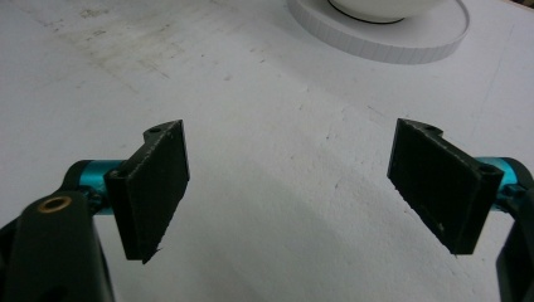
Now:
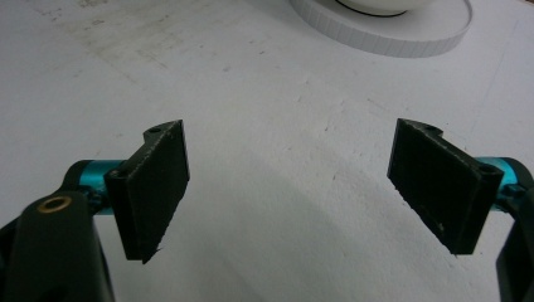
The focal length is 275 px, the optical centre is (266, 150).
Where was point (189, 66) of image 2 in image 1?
[191, 75]
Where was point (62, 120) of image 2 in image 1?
[66, 131]
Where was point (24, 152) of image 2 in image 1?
[29, 165]
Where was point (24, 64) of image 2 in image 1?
[27, 76]
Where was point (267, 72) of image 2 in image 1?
[268, 80]
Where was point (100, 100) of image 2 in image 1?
[103, 111]
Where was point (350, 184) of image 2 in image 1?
[352, 192]
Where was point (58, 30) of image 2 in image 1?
[60, 41]
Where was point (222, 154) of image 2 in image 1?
[225, 163]
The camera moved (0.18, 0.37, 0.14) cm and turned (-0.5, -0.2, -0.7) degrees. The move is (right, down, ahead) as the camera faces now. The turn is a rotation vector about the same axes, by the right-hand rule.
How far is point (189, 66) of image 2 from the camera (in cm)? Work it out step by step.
In image 1: (191, 75)
Lens distortion: small
With the camera's turn undone = (191, 75) rotated by (0.5, 0.2, 0.7) degrees = (193, 72)
Parallax in y = 72 − 66 = 6 px, too small to triangulate
Depth by eye ≈ 18.5 cm
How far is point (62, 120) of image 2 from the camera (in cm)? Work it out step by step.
In image 1: (66, 131)
Lens distortion: small
With the camera's turn undone = (66, 131) rotated by (0.5, 0.2, 0.7) degrees = (68, 126)
Parallax in x = 68 − 62 = 6 px, too small to triangulate
Depth by eye ≈ 14.9 cm
